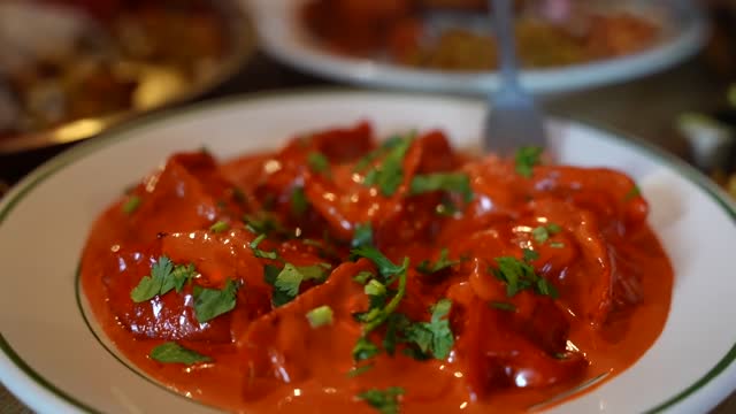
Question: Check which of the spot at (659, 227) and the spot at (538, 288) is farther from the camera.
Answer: Of the spot at (659, 227) and the spot at (538, 288), the one sitting further away is the spot at (659, 227).

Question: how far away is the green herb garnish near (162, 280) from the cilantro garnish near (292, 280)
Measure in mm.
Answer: Straight-line distance, the cilantro garnish near (292, 280) to the green herb garnish near (162, 280): 43 mm.

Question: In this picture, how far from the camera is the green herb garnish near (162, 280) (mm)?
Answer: The green herb garnish near (162, 280) is at a depth of 426 mm.

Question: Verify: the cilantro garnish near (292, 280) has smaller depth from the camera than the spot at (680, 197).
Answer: Yes

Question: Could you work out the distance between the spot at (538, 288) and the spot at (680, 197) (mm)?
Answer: The vector from the spot at (538, 288) to the spot at (680, 197) has a length of 109 mm.

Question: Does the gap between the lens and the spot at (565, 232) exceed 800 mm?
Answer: No

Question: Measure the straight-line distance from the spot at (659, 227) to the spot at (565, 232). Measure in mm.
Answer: Between the spot at (659, 227) and the spot at (565, 232), the distance is 64 mm.

